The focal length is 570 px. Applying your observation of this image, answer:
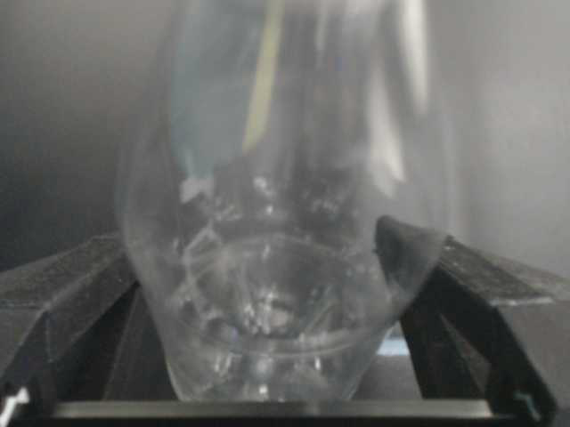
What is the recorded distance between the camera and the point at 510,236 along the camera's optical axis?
0.729 ft

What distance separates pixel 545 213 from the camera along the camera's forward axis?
0.739 feet

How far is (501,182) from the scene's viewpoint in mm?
221

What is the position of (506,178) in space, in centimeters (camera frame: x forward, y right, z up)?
(22.1, 9.1, 1.2)

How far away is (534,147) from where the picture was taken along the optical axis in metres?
0.22

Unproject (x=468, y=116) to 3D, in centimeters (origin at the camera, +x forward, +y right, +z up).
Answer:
(21.7, 7.4, 3.6)

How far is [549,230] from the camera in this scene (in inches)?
8.84

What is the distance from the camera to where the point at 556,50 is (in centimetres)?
21.7

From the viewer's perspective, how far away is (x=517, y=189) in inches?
8.76

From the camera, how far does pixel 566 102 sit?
218mm

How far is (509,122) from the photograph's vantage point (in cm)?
21.8
